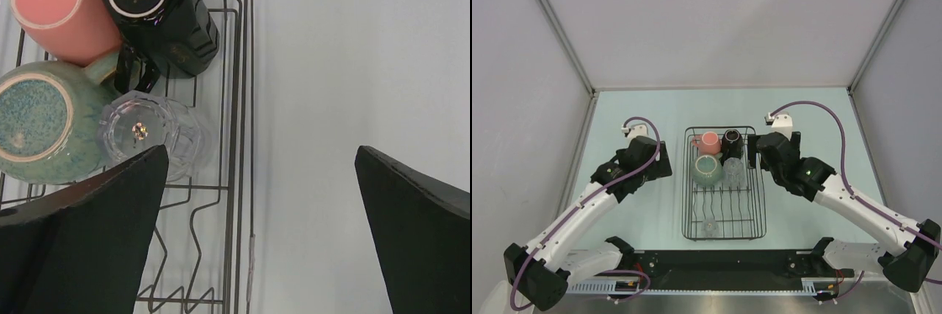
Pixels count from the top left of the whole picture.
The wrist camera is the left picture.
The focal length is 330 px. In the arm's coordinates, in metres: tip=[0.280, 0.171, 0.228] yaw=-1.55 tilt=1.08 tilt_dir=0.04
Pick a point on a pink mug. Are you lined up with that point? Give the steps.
Pink mug: at (62, 7)
Where the gripper would land if lowered straight down: (271, 168)
Offset right in the image: about -0.156 m
Offset up in the image: about 0.118 m
Image right, in the arm's axes = (cos(yaw), sin(yaw)) = (cos(-1.55), sin(-1.55)) = (0.021, -1.000)
Image up, in the arm's axes = (-sin(yaw), cos(yaw)) = (1.000, 0.021)
Move = offset right * image right + offset up * image up = -0.156 * (0.021, -1.000) + 0.118 * (1.000, 0.021) = (0.115, 0.158) m
New position = tip + move = (0.280, 0.171) + (0.115, 0.158) = (0.395, 0.329) m
Distance to move = sqrt(0.115^2 + 0.158^2) = 0.195 m
Lined up (within 0.02 m)? 0.195 >= 0.02, so no
